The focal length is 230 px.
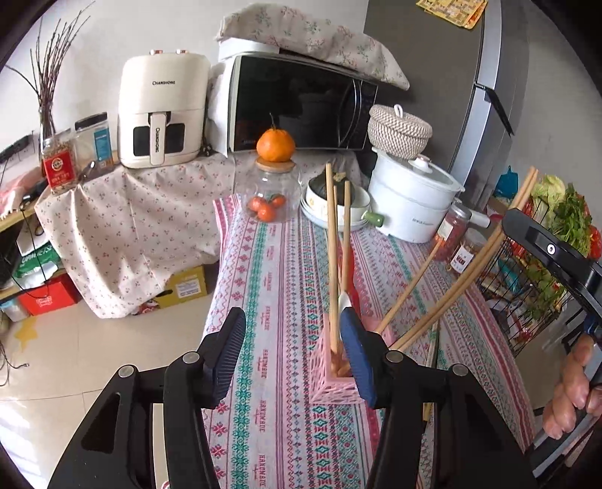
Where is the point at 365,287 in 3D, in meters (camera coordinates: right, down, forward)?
(0.132, 0.061, 0.411)

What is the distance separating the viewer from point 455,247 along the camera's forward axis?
1.552ft

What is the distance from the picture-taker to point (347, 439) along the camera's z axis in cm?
20.7

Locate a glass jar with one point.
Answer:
(269,196)

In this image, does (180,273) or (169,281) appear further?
(180,273)

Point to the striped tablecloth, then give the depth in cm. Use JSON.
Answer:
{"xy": [278, 286], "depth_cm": 38.1}

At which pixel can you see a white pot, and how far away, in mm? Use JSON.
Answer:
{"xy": [414, 198], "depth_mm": 458}

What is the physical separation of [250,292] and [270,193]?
0.251m

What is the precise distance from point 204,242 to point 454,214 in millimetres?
693

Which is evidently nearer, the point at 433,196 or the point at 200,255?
the point at 433,196

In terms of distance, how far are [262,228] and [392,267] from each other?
0.295 m

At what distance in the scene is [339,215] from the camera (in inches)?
19.02

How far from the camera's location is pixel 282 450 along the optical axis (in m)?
0.190

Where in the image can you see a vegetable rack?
[538, 280]

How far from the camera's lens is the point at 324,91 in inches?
20.28

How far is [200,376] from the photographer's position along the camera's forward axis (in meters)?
0.068

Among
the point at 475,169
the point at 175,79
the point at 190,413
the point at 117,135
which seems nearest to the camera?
the point at 190,413

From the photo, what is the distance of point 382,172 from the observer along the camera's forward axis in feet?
1.641

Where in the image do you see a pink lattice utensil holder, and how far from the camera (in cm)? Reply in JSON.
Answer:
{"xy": [333, 371], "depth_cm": 18.8}

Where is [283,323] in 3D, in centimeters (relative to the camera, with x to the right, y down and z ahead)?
(-1.6, 10.2, 32.8)

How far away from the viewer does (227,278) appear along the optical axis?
0.377 meters
